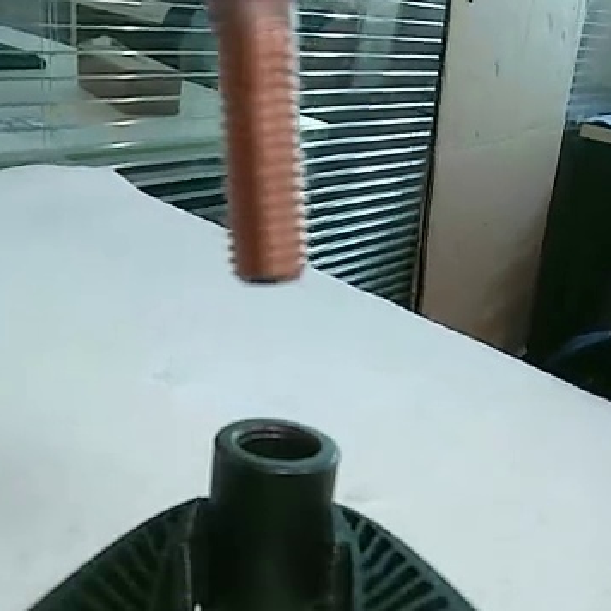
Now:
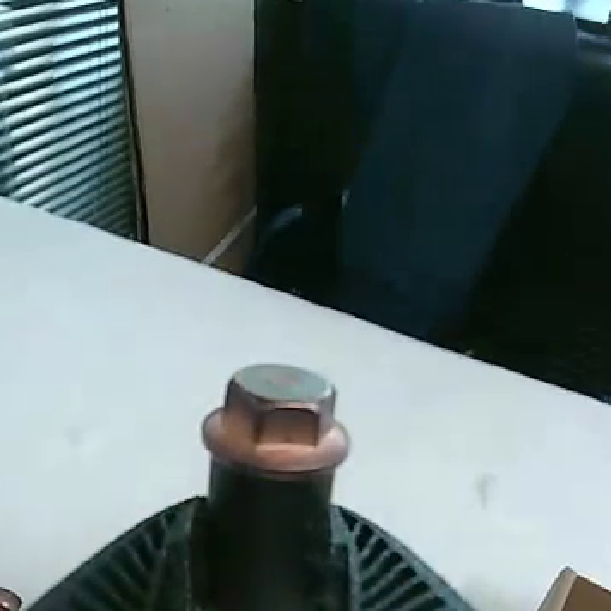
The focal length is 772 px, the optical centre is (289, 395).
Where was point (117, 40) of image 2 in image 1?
[423, 160]
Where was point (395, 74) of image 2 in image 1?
out of view
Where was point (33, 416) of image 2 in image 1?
hidden
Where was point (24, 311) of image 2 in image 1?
[316, 364]
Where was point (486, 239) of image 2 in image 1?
out of view
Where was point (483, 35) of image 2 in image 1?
out of view
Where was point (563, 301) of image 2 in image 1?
out of view
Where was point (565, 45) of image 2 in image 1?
out of view
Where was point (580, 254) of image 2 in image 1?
out of view
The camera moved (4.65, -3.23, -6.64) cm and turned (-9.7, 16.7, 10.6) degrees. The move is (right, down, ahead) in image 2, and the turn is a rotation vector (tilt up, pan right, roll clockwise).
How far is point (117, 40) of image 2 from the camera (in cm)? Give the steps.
Same point in image 1: (423, 160)
Lens distortion: small
With the camera's turn undone = (423, 160) rotated by (9.7, -16.7, -10.6) degrees = (137, 7)
Shift in y = 7 - 40 = -33 px
Pixels from centre = 7 - 395 = -388 px
Depth = (focal length * move down - pixels from centre * move ahead) / shift = (772 * (-3.23) - (-388) * (-6.64)) / (-33) = (-2493.56 - 2576.32) / (-33) = -5069.88 / (-33) = 153.6 cm
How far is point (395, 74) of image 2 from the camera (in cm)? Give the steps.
Same point in image 1: out of view, so can't triangulate
Depth ~ 59.2 cm
